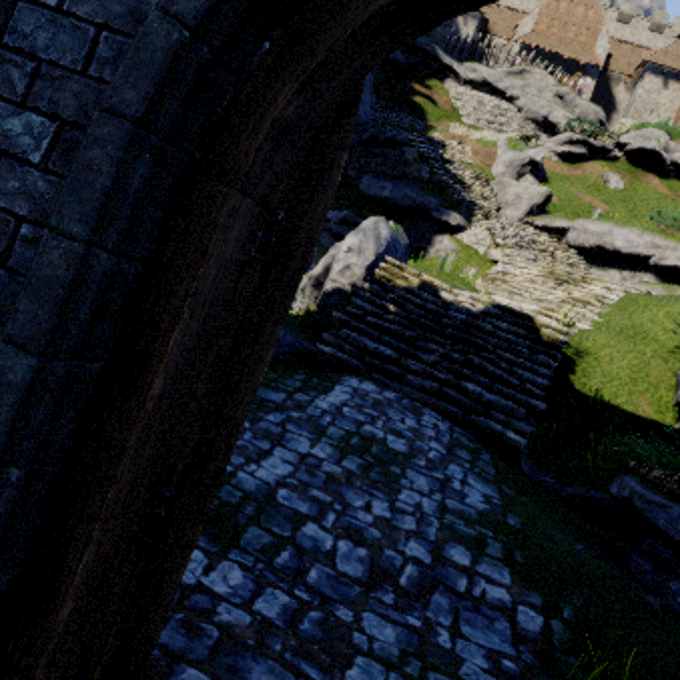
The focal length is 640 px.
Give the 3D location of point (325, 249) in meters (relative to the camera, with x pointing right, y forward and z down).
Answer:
(-0.49, 22.56, -3.31)

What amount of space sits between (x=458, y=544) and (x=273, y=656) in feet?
8.91

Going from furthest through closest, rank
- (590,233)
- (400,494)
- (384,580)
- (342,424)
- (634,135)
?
(634,135), (590,233), (342,424), (400,494), (384,580)

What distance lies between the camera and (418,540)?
585cm

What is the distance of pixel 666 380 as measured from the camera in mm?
13251

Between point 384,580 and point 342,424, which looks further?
point 342,424

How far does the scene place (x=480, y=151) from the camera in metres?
28.2

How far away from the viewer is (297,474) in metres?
6.25

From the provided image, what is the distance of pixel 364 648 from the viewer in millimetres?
4181

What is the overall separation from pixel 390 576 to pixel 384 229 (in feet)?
30.9

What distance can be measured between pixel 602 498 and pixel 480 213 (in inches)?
557

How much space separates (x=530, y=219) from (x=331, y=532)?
20.2m

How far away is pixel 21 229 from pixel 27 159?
0.25 metres

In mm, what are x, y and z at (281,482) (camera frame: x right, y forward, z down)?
(-520, 5967, 1235)

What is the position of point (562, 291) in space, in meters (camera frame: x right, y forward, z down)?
(6.11, 17.59, -1.41)

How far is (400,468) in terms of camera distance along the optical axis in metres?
7.28

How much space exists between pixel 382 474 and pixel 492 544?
4.22ft

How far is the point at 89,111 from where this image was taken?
2171 millimetres

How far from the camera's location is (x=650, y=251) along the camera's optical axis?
20321 mm

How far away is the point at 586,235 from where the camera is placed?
22.0 metres

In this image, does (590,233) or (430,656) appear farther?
(590,233)

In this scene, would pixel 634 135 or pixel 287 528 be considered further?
pixel 634 135

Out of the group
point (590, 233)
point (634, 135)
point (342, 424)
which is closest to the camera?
point (342, 424)
